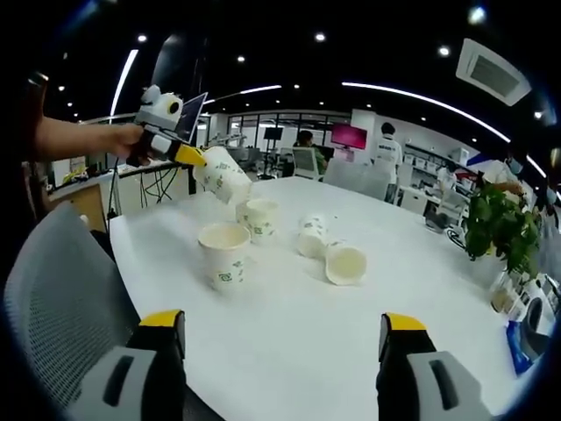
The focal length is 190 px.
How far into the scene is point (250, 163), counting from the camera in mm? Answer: 4692mm
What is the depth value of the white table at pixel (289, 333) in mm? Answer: 199mm
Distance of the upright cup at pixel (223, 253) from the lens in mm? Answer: 226mm
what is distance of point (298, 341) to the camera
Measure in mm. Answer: 189mm
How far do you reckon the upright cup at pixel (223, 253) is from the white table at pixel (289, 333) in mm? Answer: 132mm
